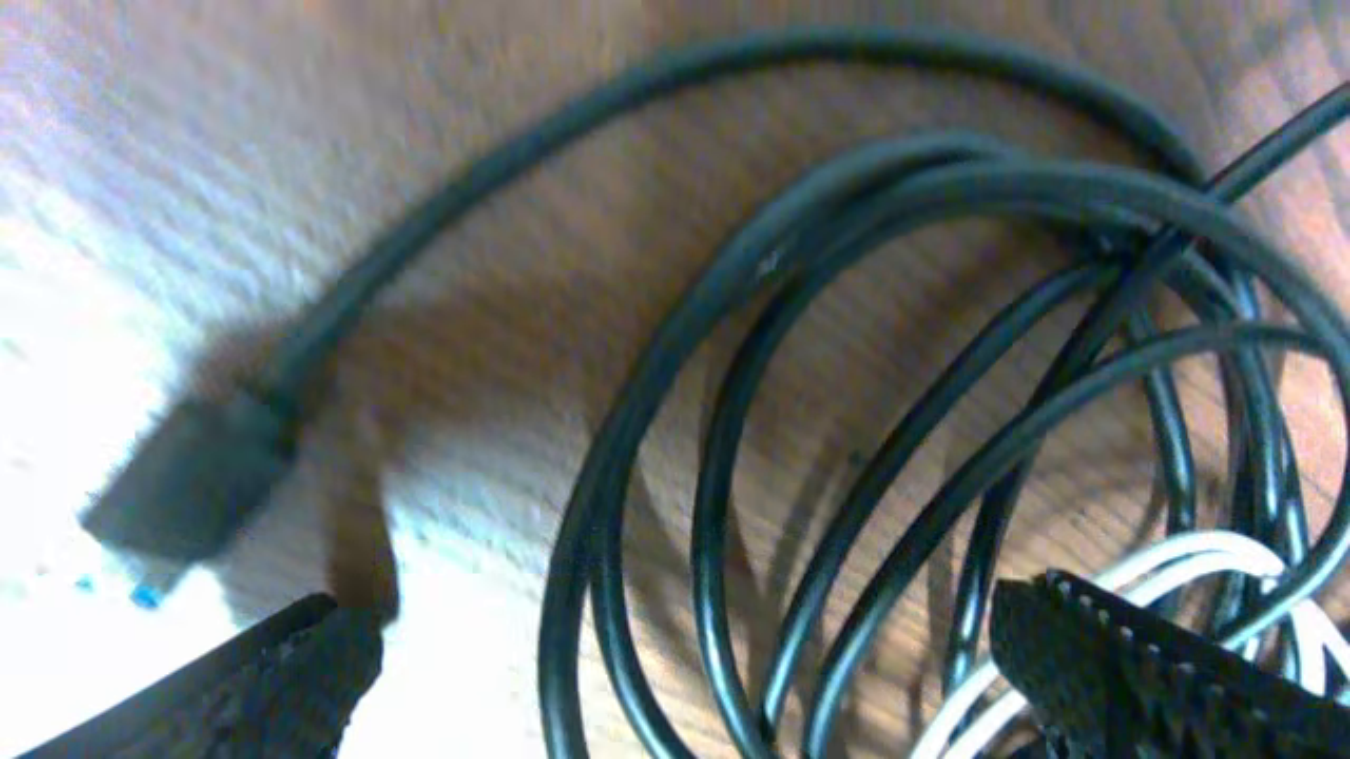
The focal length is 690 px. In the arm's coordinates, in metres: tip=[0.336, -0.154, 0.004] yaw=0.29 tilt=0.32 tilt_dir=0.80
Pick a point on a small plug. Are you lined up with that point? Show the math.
Small plug: pixel (207, 464)
Where the gripper would land: (647, 565)
Error right in the image ≈ -0.057 m
Error up in the image ≈ 0.024 m
Image right, in the arm's axes = (cos(yaw), sin(yaw)) = (cos(0.29), sin(0.29)) = (0.958, 0.286)
Image up, in the arm's axes = (-sin(yaw), cos(yaw)) = (-0.286, 0.958)
Move = error right × image right + error up × image up = -0.057 × (0.958, 0.286) + 0.024 × (-0.286, 0.958) = (-0.061, 0.007) m
New position = tip + move = (0.336, -0.154) + (-0.061, 0.007) = (0.275, -0.147) m
Length of the move = √((-0.061)² + 0.007²) = 0.061 m
Lined up (within 0.02 m)? 0.061 ≥ 0.02, so no
